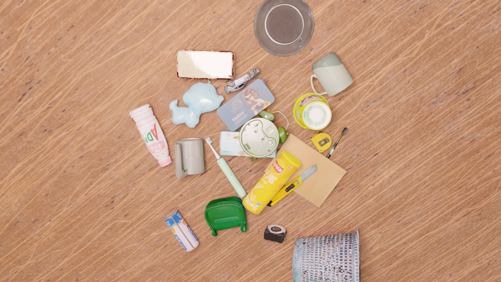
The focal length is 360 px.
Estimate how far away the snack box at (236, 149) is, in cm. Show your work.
Edges: (219, 146), (275, 149)
Physical size across the view ≈ 17.5 cm
Size in pixels = √((275 - 219)² + (149 - 146)²) = 56 px
Distance = focal length × physical size / size in pixels = 360 × 17.5 / 56 = 112.5 cm
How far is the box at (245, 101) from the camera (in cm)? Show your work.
Edges: (222, 121), (268, 88)
Physical size across the view ≈ 17.1 cm
Size in pixels = √((268 - 222)² + (121 - 88)²) = 57 px
Distance = focal length × physical size / size in pixels = 360 × 17.1 / 57 = 108.0 cm
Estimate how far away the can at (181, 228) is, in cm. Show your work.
Edges: (169, 213), (194, 248)
Physical size across the view ≈ 14.1 cm
Size in pixels = √((194 - 169)² + (248 - 213)²) = 43 px
Distance = focal length × physical size / size in pixels = 360 × 14.1 / 43 = 118.0 cm
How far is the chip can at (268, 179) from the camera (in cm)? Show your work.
Edges: (294, 156), (247, 210)
Physical size across the view ≈ 22.2 cm
Size in pixels = √((294 - 247)² + (210 - 156)²) = 72 px
Distance = focal length × physical size / size in pixels = 360 × 22.2 / 72 = 111.0 cm
